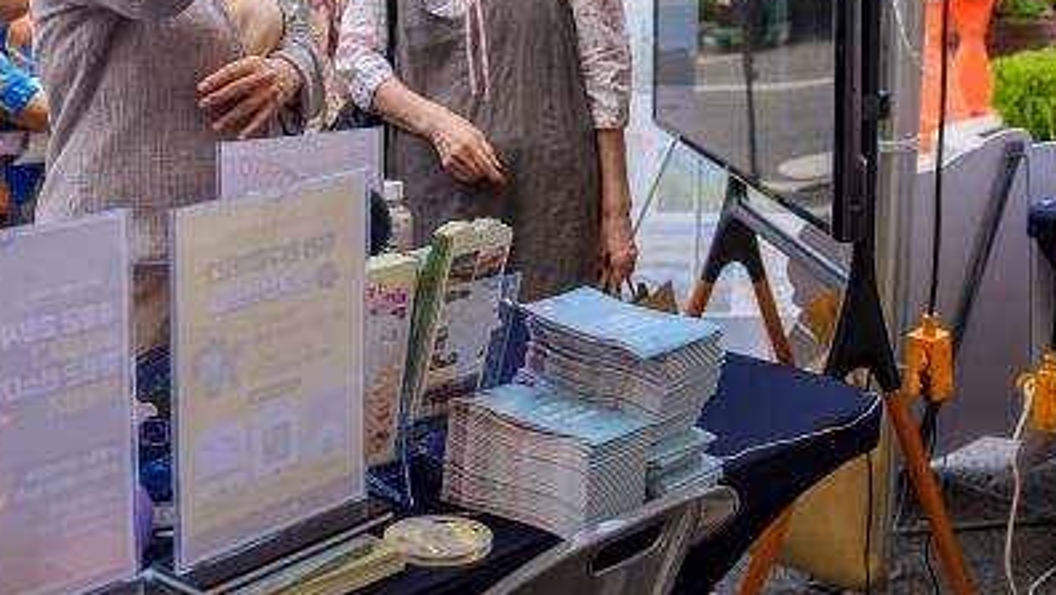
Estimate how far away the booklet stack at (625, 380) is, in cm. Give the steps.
Opposite edges: (648, 306), (648, 498)
True size ~ 21.7 cm
Size in the image = 498 - 306 = 192 px
Focal length ~ 1720 px
Depth = focal length * true size / size in the image = 1720 * 21.7 / 192 = 194.4 cm
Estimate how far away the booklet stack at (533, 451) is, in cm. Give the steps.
Opposite edges: (447, 431), (646, 492)
True size ~ 22.3 cm
Size in the image = sqrt((646 - 447)**2 + (492 - 431)**2) = 208 px
Depth = focal length * true size / size in the image = 1720 * 22.3 / 208 = 184.4 cm
